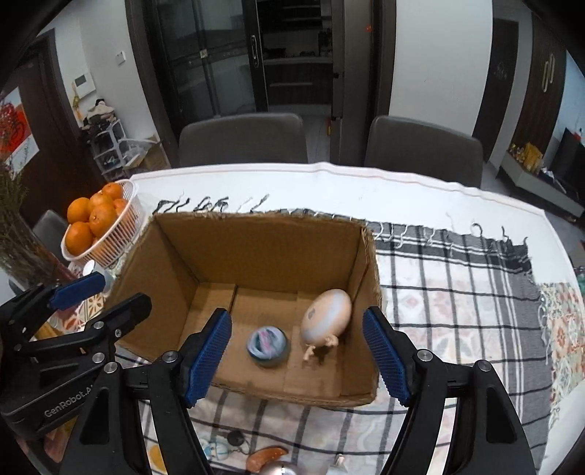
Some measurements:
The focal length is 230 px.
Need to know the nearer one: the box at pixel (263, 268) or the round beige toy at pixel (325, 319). The round beige toy
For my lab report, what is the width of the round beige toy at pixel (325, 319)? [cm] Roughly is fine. 4 cm
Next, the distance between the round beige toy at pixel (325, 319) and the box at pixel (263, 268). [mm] 96 mm
